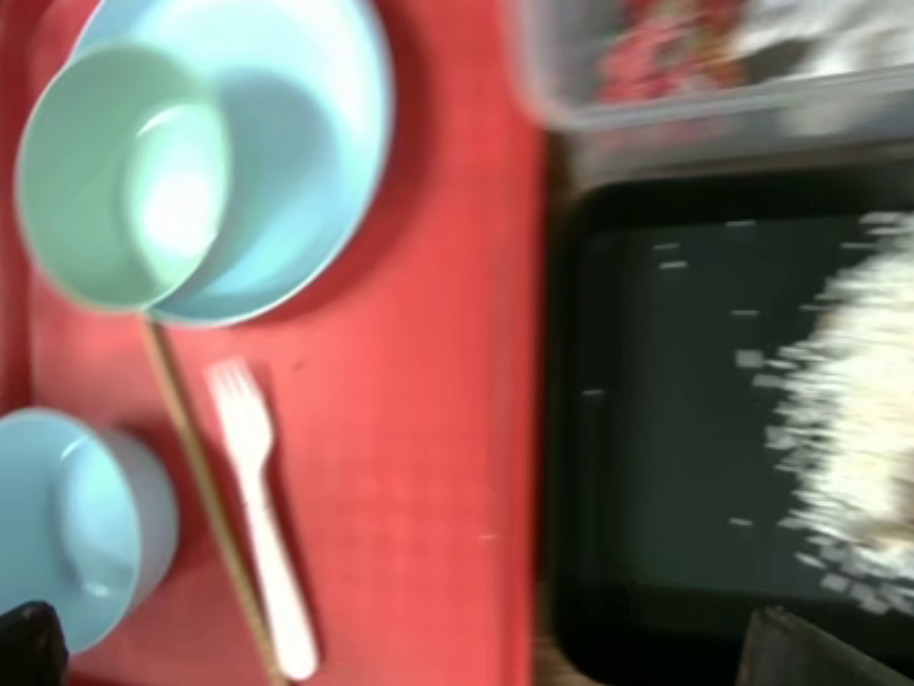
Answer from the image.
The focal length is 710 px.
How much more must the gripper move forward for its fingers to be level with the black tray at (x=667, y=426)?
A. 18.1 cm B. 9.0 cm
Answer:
A
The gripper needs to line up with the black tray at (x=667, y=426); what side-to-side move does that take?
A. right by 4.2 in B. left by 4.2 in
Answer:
A
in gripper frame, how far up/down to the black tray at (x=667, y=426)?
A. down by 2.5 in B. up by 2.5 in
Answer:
A
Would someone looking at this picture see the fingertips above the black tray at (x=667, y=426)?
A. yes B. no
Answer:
B
